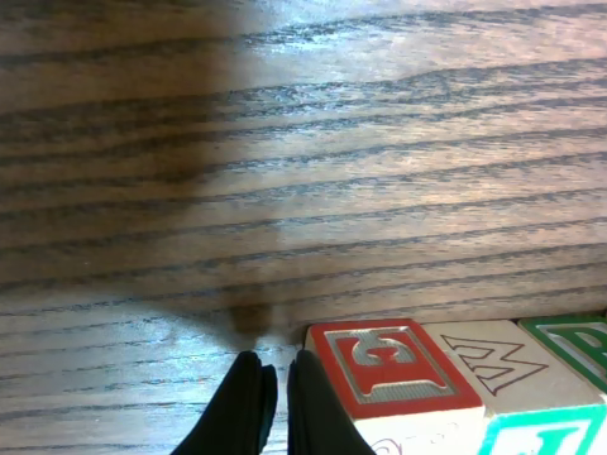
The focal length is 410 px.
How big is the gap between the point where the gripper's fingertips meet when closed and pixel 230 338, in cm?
1.2

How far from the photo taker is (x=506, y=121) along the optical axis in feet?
0.311

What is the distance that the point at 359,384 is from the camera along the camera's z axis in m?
0.087

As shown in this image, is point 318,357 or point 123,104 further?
point 318,357

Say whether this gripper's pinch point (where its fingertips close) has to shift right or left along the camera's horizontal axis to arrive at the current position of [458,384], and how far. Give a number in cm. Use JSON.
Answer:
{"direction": "right", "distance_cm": 4.3}

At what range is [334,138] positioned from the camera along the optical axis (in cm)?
8.6

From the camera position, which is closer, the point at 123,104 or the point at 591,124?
the point at 123,104

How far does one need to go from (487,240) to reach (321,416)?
0.066m

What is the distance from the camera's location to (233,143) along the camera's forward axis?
81 mm

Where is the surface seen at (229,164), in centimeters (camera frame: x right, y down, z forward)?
(-1.5, -1.3, 8.2)

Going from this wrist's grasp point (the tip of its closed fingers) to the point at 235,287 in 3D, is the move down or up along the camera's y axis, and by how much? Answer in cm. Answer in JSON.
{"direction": "up", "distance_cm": 2.0}

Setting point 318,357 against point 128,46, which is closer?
point 128,46

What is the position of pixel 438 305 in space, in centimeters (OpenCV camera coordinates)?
(3.5, 2.0, 11.2)

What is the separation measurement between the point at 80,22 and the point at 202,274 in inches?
2.13

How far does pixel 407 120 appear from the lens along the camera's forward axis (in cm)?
8.9

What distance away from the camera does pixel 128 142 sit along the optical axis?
0.248 ft

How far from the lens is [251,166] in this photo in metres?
0.084

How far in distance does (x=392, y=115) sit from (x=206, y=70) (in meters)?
0.039

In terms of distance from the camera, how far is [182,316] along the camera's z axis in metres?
0.094

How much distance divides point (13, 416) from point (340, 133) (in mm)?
102

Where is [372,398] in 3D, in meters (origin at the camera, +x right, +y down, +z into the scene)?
(0.014, 0.035, 0.084)

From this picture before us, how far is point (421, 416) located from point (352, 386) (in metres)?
0.014

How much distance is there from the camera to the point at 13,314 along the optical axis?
0.271 feet

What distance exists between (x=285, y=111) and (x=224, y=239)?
0.030m

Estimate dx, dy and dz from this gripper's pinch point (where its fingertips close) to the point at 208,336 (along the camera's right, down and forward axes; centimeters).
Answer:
(-1.3, -0.8, 0.3)
